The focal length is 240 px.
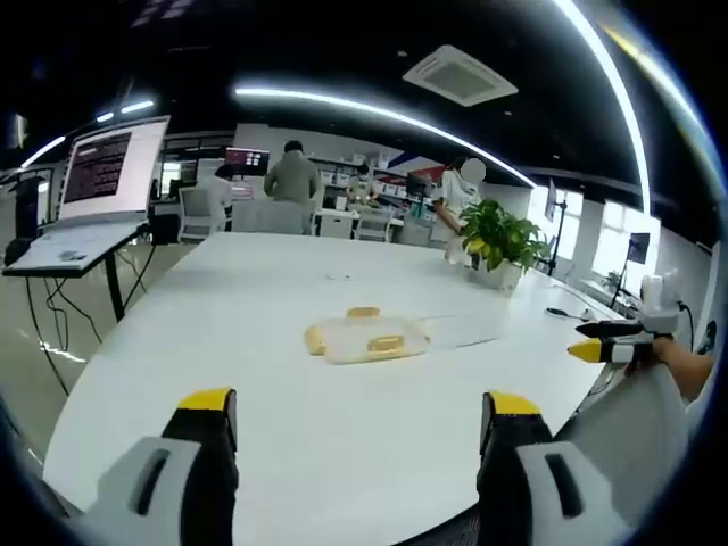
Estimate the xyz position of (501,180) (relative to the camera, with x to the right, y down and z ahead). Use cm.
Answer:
(398.2, -289.2, 549.5)

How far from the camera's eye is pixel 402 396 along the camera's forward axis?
0.272 metres

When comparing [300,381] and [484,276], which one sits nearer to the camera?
[300,381]

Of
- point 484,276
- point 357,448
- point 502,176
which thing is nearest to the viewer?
point 357,448

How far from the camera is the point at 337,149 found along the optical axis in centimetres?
536.1

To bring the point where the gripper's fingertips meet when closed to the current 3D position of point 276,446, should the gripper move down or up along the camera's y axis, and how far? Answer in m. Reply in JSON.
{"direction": "down", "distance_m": 0.103}

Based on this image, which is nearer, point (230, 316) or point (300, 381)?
point (300, 381)

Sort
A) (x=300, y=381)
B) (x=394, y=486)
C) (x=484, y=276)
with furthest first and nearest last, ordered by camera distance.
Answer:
(x=484, y=276) → (x=300, y=381) → (x=394, y=486)

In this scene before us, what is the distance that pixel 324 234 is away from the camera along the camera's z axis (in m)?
3.166

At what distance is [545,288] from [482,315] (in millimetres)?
834

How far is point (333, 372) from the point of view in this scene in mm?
299

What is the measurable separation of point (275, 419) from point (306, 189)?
2648 millimetres

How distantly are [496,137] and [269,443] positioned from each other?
5252mm

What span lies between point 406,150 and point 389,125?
124.1 centimetres

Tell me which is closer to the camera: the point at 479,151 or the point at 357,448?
the point at 357,448

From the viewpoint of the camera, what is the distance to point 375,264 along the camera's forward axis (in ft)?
2.803

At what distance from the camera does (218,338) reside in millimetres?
312

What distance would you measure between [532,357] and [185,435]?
0.537 m

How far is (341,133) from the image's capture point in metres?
5.173

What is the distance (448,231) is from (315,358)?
1570 millimetres

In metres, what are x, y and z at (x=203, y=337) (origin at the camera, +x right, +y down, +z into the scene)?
(-0.240, 0.083, 0.303)

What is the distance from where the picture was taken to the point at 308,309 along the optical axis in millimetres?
453

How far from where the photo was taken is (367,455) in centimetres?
18.6

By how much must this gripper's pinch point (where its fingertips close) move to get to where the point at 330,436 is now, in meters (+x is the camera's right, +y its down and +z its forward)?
(-0.027, 0.103, 0.079)

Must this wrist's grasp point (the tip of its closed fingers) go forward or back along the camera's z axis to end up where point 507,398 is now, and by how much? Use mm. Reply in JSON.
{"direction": "back", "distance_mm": 38}

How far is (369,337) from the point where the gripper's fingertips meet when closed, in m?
0.246

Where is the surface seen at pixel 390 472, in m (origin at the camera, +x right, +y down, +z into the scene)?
(0.028, 0.174, 0.168)
